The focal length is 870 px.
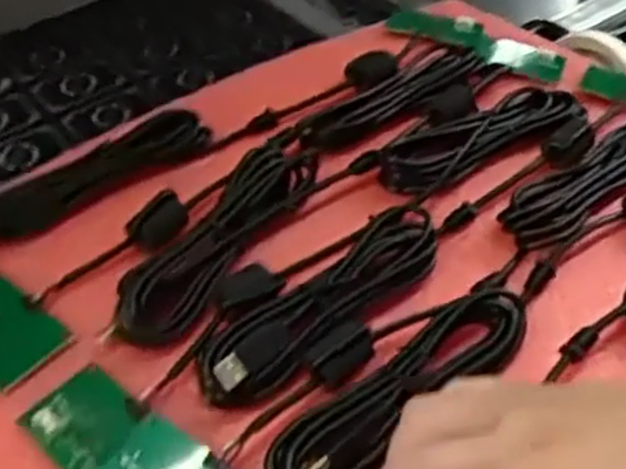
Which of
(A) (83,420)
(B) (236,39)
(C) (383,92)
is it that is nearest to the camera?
(A) (83,420)

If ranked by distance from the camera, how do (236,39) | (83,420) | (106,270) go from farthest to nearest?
(236,39) > (106,270) > (83,420)

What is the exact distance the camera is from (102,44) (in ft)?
2.864

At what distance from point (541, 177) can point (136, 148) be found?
0.753 ft

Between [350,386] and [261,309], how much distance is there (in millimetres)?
56

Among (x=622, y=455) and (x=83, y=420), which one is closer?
(x=622, y=455)

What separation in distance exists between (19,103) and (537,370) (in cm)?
57.2

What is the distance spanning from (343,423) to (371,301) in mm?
77

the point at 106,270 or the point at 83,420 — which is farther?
the point at 106,270

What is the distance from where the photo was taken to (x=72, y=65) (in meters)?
0.866

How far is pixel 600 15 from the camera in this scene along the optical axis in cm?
91.0

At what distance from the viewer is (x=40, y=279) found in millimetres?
451

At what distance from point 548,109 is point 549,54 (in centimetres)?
9.4

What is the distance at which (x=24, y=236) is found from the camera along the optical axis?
1.513 ft

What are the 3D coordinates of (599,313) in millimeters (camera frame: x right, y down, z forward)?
(145, 40, 445)

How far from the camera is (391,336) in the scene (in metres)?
0.417

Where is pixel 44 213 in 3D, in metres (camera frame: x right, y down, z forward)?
(-0.145, -0.012, 0.467)

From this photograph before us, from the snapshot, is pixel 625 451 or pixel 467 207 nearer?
pixel 625 451

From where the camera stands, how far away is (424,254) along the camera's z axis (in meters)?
0.455

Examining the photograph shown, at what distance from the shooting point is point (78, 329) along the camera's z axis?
43.2cm

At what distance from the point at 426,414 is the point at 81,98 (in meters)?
0.610

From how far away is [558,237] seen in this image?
1.511 feet

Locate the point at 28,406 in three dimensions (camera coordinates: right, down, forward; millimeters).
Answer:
(-130, 79, 393)
